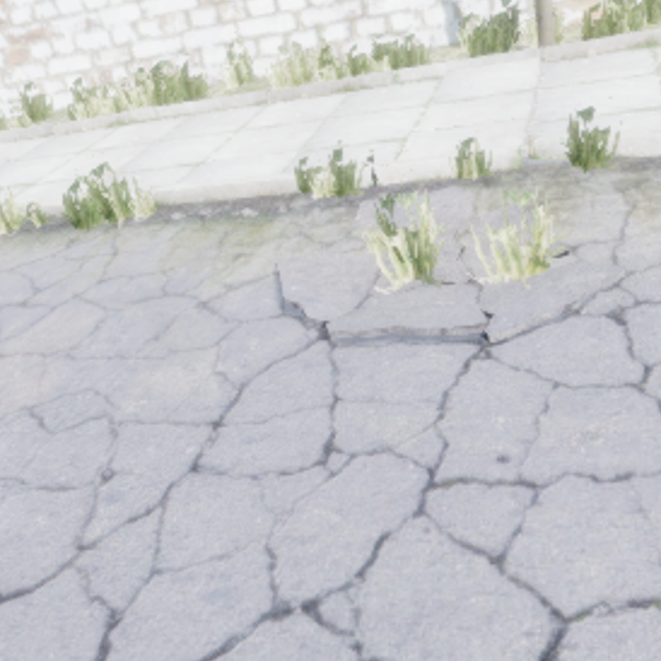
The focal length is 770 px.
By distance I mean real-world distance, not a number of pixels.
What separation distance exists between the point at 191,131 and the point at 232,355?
17.3ft

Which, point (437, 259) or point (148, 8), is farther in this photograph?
point (148, 8)

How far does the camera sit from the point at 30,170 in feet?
28.3

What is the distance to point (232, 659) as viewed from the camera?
2.35 meters

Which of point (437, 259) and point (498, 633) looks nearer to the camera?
point (498, 633)

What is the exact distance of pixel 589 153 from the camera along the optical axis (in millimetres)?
5305

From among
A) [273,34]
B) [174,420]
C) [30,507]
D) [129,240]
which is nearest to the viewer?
[30,507]

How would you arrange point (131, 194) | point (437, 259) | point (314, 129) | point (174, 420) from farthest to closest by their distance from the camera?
point (314, 129) → point (131, 194) → point (437, 259) → point (174, 420)

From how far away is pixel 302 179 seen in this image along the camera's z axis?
236 inches

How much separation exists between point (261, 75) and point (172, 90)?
1.28m

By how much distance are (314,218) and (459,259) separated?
139 cm

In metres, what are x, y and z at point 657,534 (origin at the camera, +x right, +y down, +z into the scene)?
(1.04, 0.66, 2.52)

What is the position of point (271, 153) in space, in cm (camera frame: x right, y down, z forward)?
(-57, -163, 725)

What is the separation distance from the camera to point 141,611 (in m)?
2.59

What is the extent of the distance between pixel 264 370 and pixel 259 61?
7658mm

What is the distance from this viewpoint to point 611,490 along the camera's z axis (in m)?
2.72

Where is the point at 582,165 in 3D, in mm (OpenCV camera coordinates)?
(1625, -1064, 5240)

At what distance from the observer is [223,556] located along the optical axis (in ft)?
9.05

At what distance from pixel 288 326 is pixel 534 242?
1.36 metres

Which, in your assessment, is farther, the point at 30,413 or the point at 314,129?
the point at 314,129

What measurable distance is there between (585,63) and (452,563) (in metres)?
6.48

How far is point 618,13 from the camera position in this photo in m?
7.97

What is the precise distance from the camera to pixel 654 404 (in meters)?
3.09
